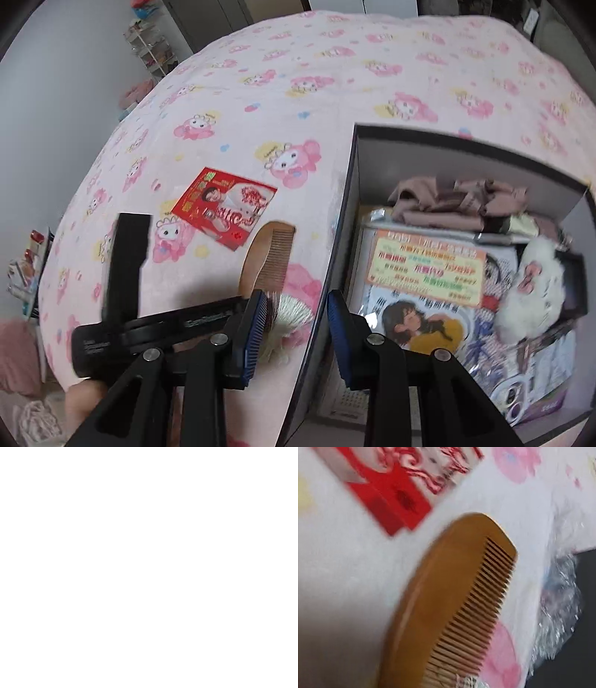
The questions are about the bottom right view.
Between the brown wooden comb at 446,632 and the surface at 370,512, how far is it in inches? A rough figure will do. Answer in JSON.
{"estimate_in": 2}
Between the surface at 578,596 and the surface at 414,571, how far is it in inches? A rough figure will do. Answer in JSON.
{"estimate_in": 5}
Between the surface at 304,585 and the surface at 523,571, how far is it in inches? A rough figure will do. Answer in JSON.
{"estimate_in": 5}
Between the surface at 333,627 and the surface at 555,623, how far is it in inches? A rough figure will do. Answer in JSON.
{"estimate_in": 5}
